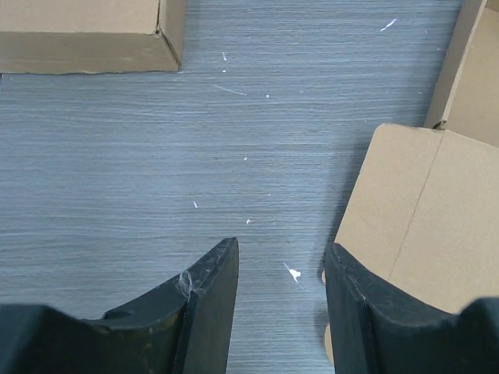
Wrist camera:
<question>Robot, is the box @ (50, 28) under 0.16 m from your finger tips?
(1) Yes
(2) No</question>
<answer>(2)</answer>
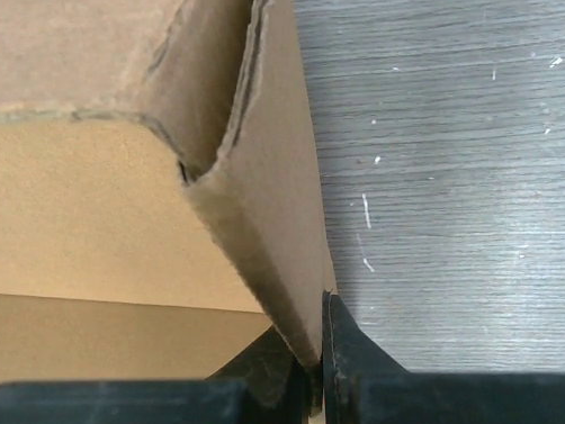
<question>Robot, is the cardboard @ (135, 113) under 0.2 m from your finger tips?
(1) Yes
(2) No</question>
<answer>(1)</answer>
